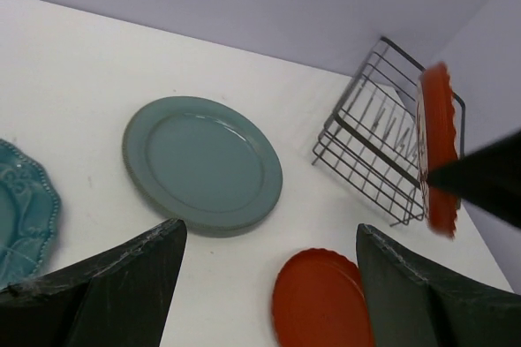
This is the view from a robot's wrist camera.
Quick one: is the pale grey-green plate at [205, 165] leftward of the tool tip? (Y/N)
Y.
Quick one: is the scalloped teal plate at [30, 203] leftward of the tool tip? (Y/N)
Y.
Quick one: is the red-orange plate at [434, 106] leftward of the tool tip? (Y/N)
N.
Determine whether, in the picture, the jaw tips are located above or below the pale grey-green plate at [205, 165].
Below.
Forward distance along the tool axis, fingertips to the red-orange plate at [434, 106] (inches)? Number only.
5.8
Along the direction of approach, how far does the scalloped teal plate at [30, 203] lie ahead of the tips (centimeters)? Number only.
11.7
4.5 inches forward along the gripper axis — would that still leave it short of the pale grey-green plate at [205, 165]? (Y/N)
Y.
